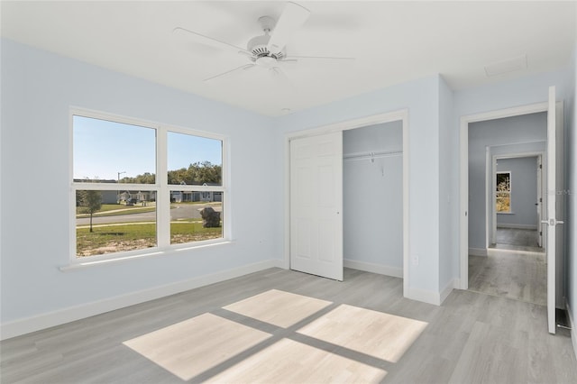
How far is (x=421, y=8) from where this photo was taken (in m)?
2.15

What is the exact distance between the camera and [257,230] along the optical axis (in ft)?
15.8

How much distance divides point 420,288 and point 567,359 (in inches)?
53.8

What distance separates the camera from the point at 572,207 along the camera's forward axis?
2.57 m

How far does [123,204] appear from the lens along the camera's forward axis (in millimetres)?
3420

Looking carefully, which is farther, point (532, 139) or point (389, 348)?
point (532, 139)

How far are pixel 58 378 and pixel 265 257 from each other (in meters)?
3.18

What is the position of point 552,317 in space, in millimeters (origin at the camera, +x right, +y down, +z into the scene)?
(2305, 1099, 2537)

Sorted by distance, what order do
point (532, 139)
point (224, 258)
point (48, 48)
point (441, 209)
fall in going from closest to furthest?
point (48, 48), point (441, 209), point (224, 258), point (532, 139)

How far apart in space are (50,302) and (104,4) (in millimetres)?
2659

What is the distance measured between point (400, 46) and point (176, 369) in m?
3.29

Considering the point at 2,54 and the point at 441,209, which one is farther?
the point at 441,209

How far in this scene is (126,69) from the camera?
3.20 metres

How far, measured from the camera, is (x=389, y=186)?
177 inches

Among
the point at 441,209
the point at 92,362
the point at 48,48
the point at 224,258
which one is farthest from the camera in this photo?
the point at 224,258

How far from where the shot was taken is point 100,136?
3258 millimetres

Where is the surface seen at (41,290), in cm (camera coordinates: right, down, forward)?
(-230, 92, 270)

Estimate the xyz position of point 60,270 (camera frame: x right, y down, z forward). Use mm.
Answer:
(-2209, 765, 2816)

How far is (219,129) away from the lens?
169 inches

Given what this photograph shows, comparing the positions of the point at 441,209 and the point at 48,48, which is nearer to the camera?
the point at 48,48

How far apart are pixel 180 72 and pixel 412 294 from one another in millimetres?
3727

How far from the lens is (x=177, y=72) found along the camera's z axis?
327 cm

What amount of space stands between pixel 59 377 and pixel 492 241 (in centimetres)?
830
